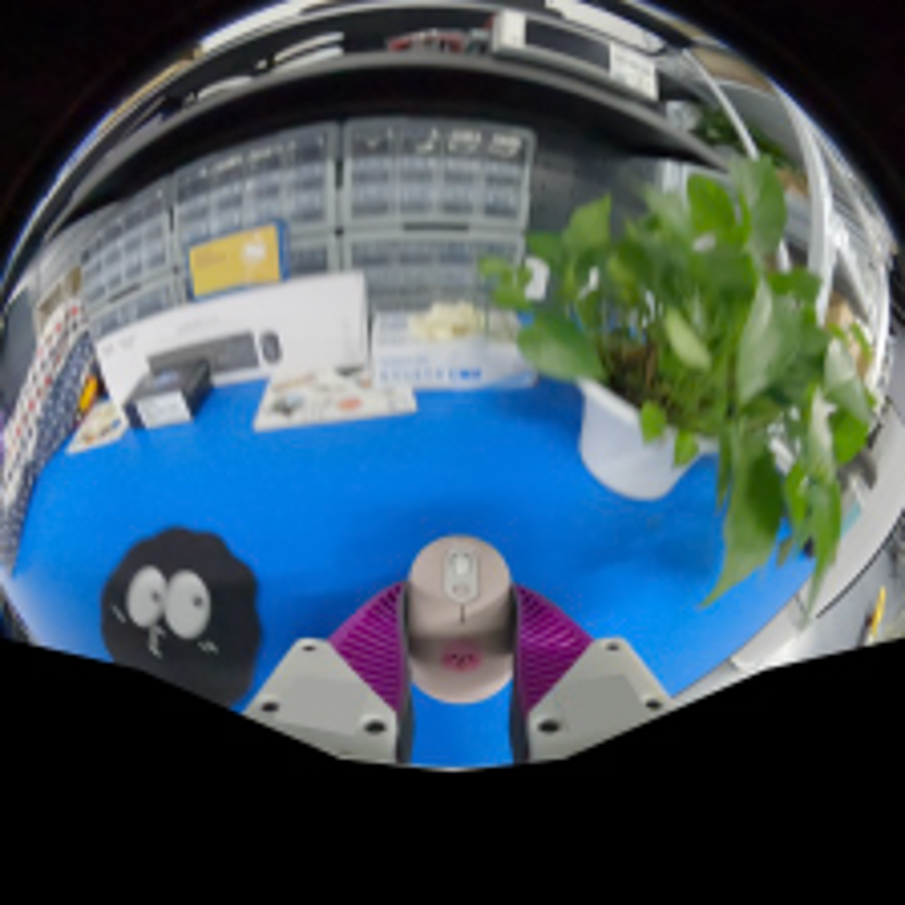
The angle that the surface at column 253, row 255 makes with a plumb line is 1 deg.
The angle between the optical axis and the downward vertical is 48 deg.
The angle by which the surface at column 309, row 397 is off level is 1 deg.
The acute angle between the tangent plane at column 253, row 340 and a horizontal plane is 89 deg.
